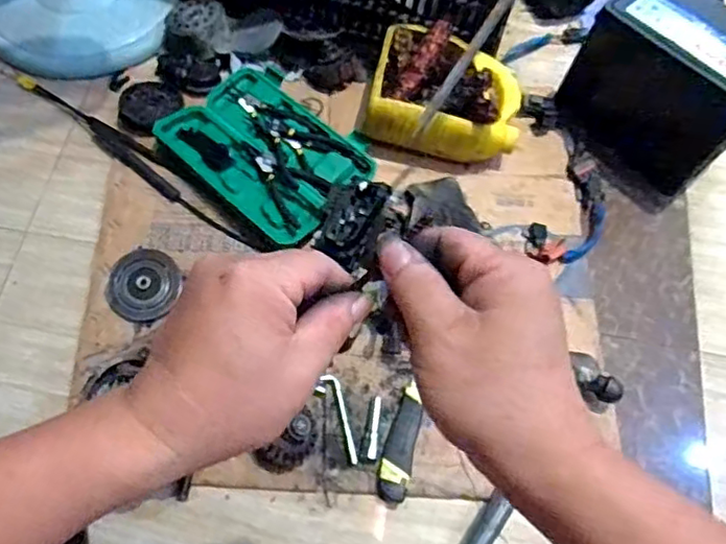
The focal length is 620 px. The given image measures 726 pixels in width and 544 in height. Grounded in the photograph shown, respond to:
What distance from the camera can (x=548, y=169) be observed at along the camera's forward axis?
0.989 m

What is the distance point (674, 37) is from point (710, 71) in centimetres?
6.3

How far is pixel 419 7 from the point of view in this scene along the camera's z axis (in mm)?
987

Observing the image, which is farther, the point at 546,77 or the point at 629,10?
the point at 546,77

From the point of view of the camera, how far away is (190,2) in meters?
1.044

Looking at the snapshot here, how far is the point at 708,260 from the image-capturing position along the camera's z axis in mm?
953

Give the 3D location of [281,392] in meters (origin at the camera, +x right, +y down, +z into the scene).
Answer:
(-0.036, 0.052, 0.267)

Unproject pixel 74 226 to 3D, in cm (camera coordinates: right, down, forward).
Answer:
(-43.3, -6.9, 88.6)

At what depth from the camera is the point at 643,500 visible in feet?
0.823

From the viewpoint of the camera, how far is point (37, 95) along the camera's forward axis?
0.996 m

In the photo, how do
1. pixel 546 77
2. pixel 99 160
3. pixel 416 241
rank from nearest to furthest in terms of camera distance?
1. pixel 416 241
2. pixel 99 160
3. pixel 546 77

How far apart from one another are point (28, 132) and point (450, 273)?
36.51 inches

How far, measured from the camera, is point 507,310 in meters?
0.268

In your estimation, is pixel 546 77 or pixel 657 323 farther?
pixel 546 77

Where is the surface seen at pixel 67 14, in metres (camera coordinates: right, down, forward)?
(-0.517, -0.453, 1.022)

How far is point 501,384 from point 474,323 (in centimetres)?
2.7

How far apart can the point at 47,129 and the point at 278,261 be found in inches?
34.85

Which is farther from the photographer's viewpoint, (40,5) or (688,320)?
(40,5)

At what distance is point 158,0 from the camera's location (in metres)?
1.062

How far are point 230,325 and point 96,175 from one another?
2.567ft

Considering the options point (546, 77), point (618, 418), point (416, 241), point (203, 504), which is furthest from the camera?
point (546, 77)

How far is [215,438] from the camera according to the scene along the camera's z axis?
257 mm
